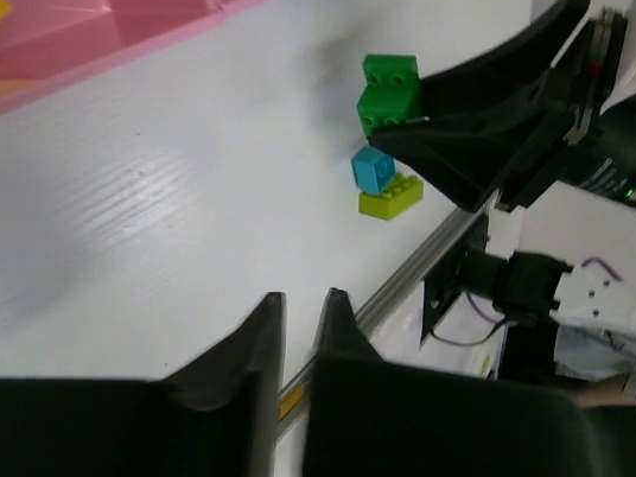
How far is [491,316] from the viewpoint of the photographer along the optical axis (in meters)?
0.909

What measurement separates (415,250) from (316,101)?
276 mm

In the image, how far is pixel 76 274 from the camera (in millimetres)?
231

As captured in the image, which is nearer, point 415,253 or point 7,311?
point 7,311

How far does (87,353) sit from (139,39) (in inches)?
6.77

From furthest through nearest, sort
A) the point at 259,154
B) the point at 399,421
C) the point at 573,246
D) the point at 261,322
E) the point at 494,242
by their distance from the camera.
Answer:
the point at 573,246 > the point at 494,242 > the point at 259,154 > the point at 261,322 > the point at 399,421

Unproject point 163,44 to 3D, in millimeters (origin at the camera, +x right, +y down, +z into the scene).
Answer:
(-53, -66, 159)

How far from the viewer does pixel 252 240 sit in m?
0.329

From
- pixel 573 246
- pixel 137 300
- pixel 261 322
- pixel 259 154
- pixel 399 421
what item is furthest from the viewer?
pixel 573 246

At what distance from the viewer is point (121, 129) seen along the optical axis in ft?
0.759

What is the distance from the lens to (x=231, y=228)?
0.310 metres

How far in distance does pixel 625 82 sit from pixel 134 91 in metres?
0.227

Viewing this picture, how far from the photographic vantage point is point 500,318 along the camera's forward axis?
3.093 feet

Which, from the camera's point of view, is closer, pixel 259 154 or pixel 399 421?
pixel 399 421

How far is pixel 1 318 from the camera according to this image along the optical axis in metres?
0.207

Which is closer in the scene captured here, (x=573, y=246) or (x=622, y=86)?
(x=622, y=86)

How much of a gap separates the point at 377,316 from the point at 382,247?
81mm

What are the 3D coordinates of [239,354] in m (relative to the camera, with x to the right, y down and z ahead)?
(-0.015, 0.023, 0.090)

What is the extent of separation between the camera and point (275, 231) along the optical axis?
0.347 meters

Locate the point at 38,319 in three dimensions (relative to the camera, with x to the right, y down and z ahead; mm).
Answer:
(-137, 40, 222)

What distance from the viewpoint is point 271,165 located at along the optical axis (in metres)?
0.324

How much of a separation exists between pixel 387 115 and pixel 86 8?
0.170 metres
